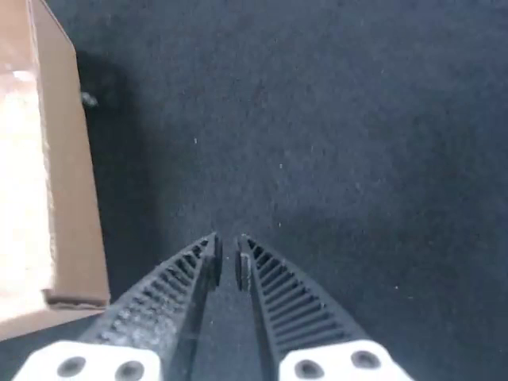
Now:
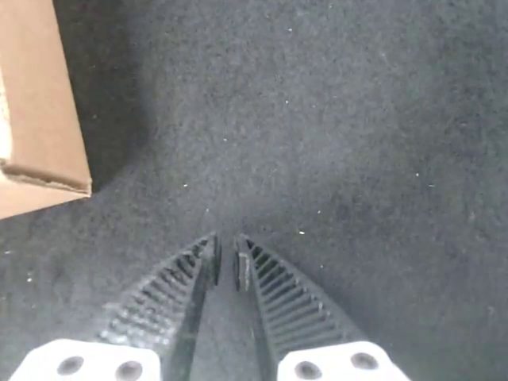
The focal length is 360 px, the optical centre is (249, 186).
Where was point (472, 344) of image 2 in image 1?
out of view
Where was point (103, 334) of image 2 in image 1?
on the gripper
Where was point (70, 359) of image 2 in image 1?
on the gripper
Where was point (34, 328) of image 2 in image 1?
out of view
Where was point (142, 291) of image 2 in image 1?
on the gripper
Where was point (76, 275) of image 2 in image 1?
out of view
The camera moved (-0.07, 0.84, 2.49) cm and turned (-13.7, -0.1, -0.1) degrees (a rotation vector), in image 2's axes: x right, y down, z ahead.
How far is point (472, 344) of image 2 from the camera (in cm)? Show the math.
Same point in image 1: out of view, so can't triangulate
Estimated depth ≈ 13.0 cm
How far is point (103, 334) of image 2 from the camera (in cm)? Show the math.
Same point in image 1: it moves with the camera, so can't triangulate
Estimated depth ≈ 8.4 cm
